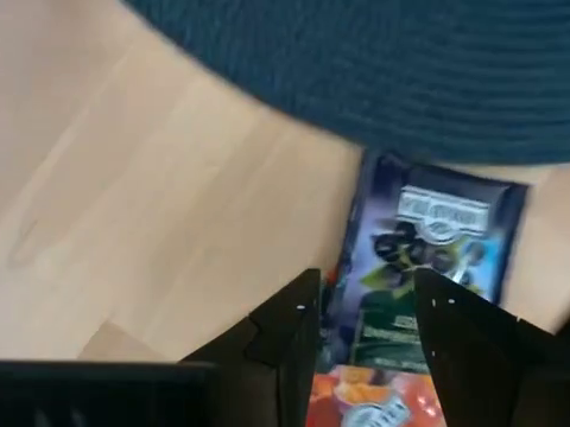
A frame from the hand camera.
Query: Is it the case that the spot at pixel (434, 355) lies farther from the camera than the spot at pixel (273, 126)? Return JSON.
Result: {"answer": false}
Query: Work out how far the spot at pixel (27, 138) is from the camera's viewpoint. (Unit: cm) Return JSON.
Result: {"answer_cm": 12.8}
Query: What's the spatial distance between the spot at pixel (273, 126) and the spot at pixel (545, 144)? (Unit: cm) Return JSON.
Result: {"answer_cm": 10.2}
